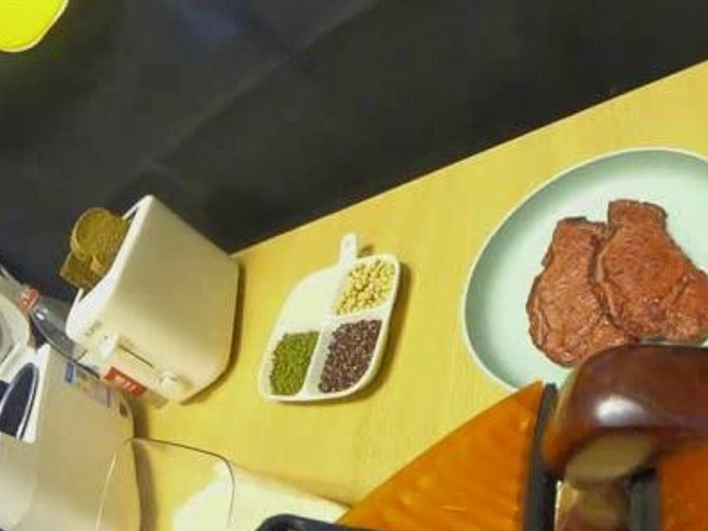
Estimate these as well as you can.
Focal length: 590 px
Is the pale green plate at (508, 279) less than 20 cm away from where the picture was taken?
no

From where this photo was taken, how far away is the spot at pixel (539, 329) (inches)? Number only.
13.2

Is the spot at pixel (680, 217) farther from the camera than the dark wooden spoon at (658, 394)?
yes

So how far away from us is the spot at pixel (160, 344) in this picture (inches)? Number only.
22.6

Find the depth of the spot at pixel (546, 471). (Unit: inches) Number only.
4.0

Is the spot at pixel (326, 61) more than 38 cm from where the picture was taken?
yes

